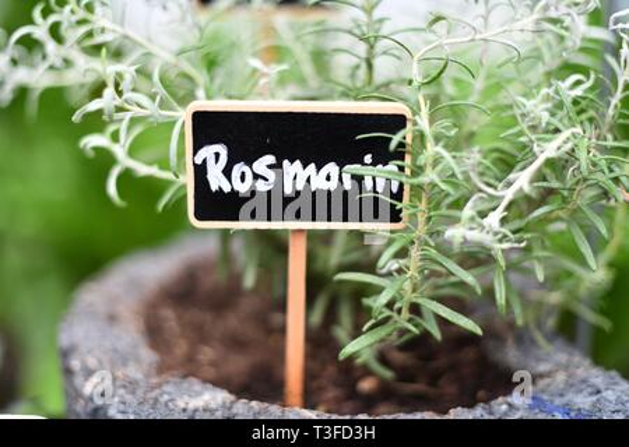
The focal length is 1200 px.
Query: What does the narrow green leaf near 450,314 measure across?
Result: Around 0.004 metres, I'd say.
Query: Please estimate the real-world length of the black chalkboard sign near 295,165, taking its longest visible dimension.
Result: It's 0.085 metres long.
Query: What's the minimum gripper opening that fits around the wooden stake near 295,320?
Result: Around 0.008 metres, I'd say.
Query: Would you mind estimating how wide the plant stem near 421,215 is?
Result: Around 0.003 metres, I'd say.
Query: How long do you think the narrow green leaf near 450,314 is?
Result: It measures roughly 0.028 metres.
